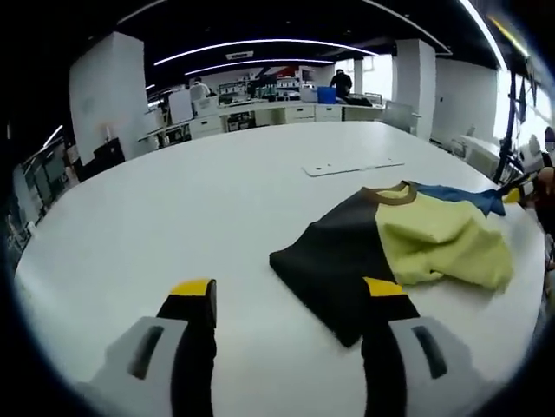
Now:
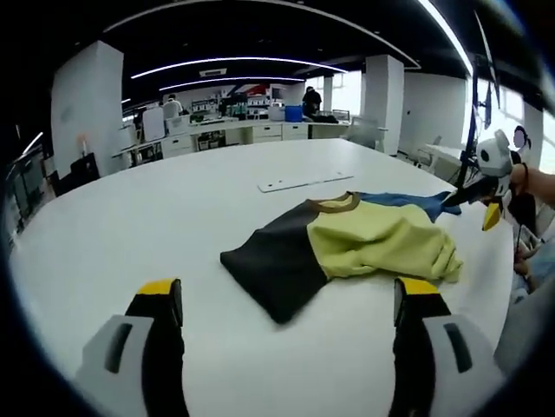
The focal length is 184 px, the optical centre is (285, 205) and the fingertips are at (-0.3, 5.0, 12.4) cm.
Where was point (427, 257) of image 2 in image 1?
[492, 264]
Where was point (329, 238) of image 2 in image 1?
[398, 237]
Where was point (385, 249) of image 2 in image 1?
[455, 253]
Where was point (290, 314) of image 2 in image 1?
[358, 332]
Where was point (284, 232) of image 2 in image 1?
[343, 227]
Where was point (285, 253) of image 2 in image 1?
[347, 253]
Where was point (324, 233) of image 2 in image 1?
[394, 231]
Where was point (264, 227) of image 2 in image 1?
[319, 220]
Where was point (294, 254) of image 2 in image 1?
[360, 257]
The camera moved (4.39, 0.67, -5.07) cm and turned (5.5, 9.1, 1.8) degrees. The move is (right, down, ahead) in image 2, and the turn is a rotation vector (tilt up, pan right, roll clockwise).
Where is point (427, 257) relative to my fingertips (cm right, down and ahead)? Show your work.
Match in image 1: (492, 264)
Lens distortion: too large to triangulate
Depth: about 18.7 cm
Right of the camera: about 19.4 cm
Down from the camera: about 7.1 cm
Offset = (right, down, depth) - fingertips = (19.4, 7.1, 18.7) - (-0.3, 5.0, 12.4) = (19.7, 2.1, 6.3) cm
Would the fingertips close on that exact spot? no
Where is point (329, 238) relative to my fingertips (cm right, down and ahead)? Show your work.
Match in image 1: (398, 237)
Lens distortion: too large to triangulate
Depth: about 24.7 cm
Right of the camera: about 6.1 cm
Down from the camera: about 4.6 cm
Offset = (right, down, depth) - fingertips = (6.1, 4.6, 24.7) - (-0.3, 5.0, 12.4) = (6.4, -0.4, 12.3) cm
Would the fingertips close on that exact spot? no
